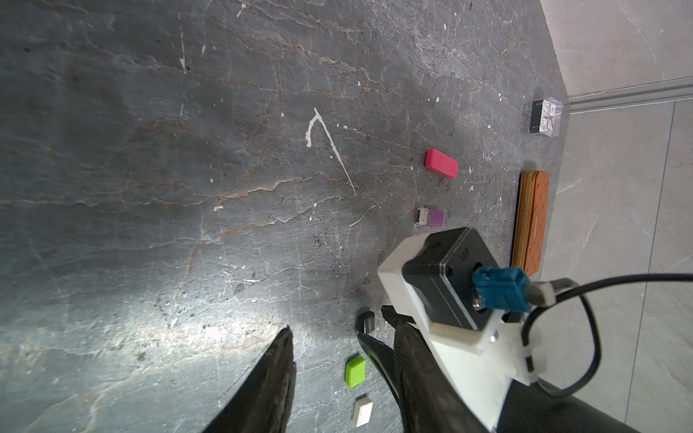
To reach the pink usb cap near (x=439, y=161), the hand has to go right.
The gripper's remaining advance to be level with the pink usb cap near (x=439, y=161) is 185 mm.
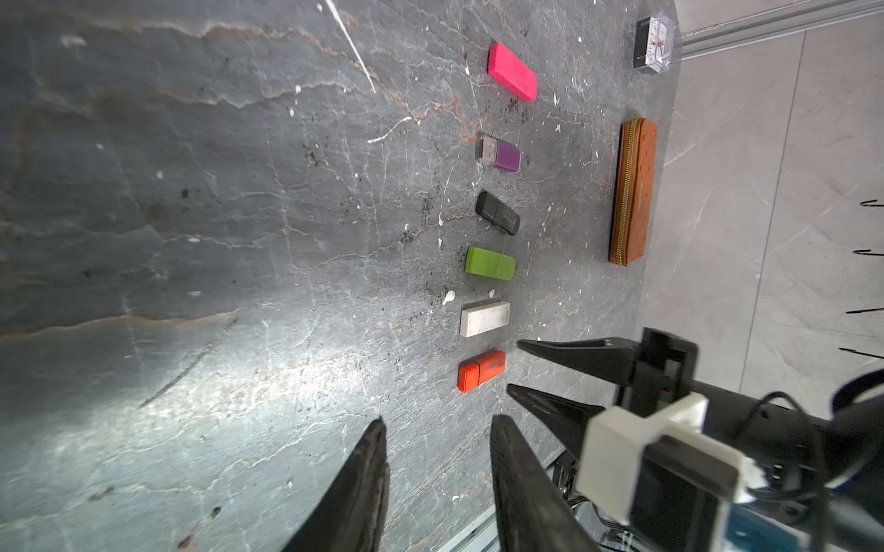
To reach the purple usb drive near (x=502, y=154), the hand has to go right.
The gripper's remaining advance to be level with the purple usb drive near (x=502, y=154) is 173 mm.
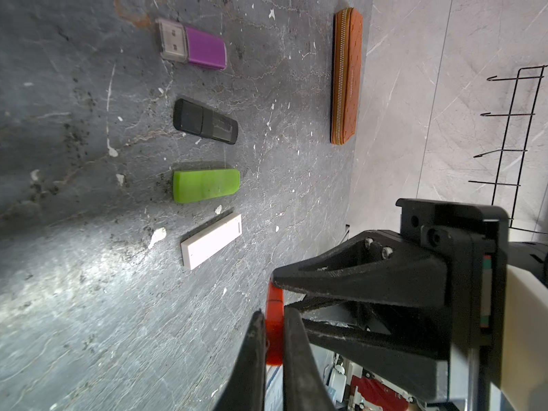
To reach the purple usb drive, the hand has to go left.
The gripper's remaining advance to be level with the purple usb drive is 87 mm.
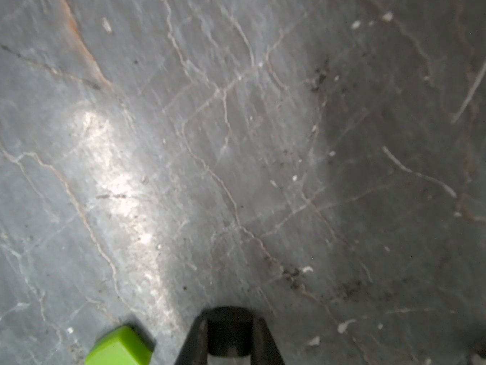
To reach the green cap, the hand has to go left.
